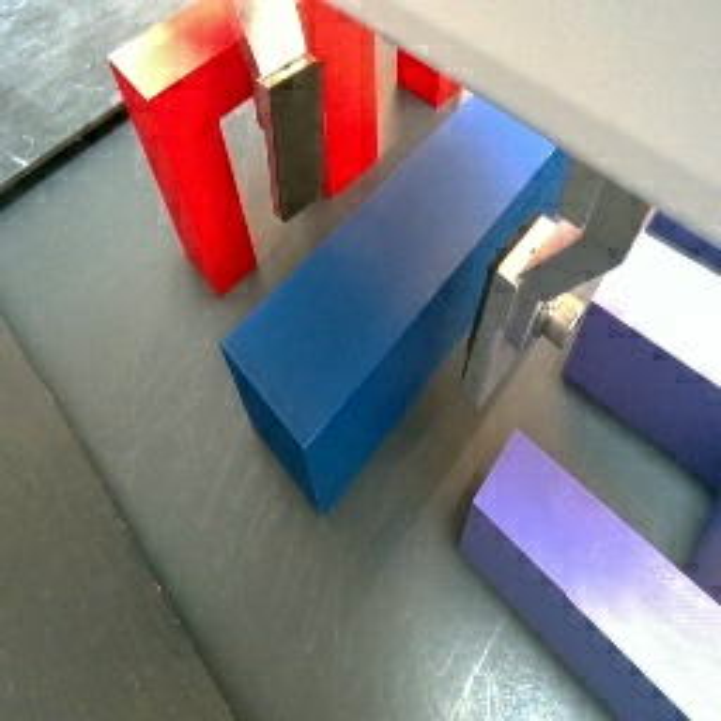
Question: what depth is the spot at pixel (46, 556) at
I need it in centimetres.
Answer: Roughly 11.5cm

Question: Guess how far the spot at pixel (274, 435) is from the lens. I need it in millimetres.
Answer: Roughly 133mm

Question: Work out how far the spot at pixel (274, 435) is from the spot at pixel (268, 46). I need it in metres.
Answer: Roughly 0.088m

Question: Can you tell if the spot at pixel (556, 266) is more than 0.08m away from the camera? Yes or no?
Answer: Yes

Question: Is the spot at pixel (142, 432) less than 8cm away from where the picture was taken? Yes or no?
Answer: No

